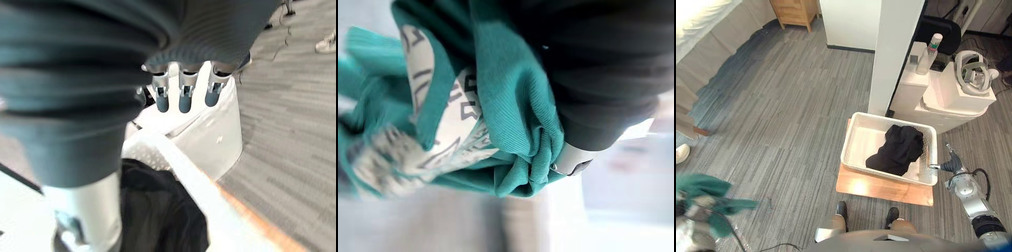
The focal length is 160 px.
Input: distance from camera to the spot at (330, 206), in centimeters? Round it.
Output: 56 centimetres
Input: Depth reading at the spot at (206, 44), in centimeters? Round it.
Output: 8 centimetres
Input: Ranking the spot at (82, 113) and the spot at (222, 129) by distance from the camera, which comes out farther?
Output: the spot at (222, 129)
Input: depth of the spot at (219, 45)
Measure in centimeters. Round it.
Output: 8 centimetres
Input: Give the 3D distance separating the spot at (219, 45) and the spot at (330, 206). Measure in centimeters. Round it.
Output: 82 centimetres
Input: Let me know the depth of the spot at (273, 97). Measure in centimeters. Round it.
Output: 103 centimetres
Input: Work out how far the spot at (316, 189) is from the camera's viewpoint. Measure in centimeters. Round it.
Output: 62 centimetres
